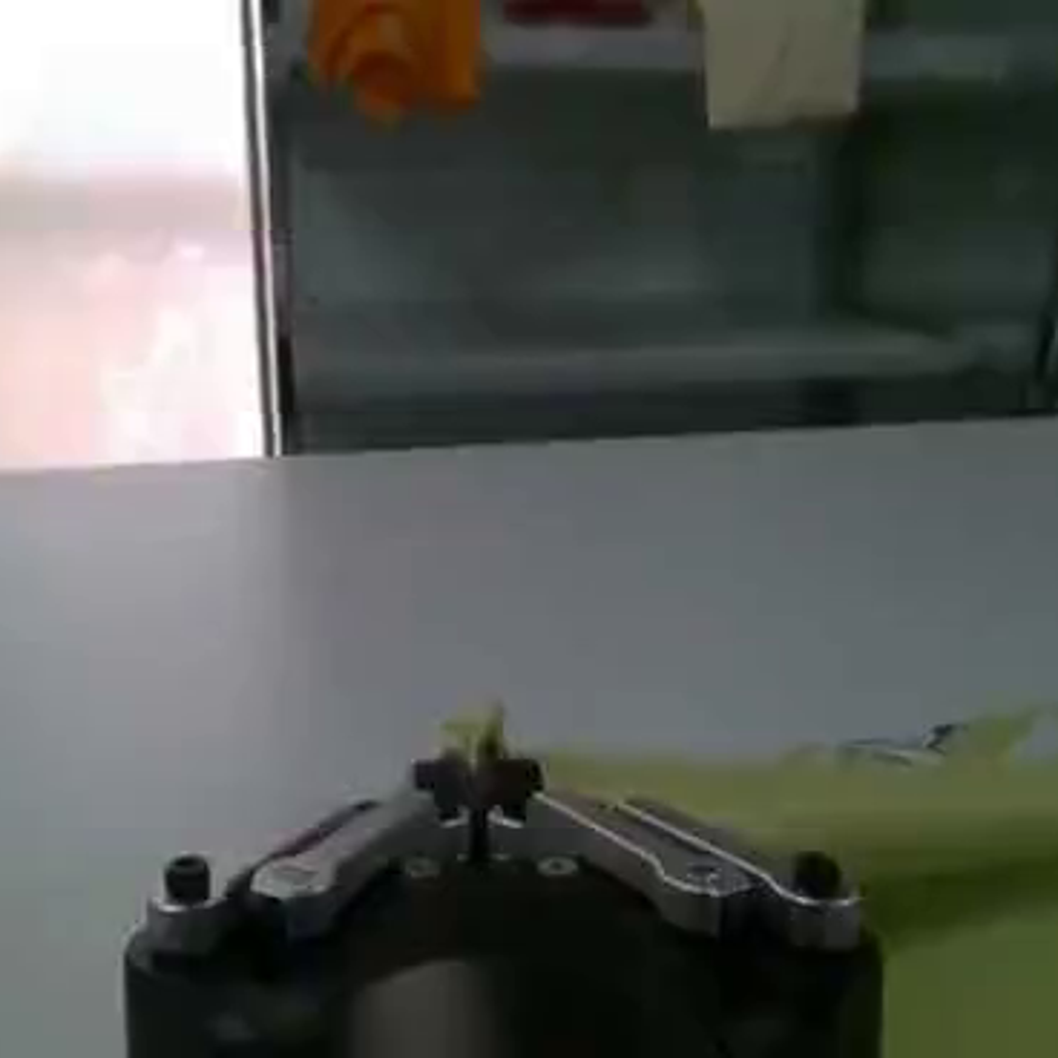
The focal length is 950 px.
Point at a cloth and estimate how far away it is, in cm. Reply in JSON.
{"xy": [395, 50], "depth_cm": 98.8}
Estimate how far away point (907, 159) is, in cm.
148.2
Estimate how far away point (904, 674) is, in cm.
34.9
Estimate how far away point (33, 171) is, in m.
1.526
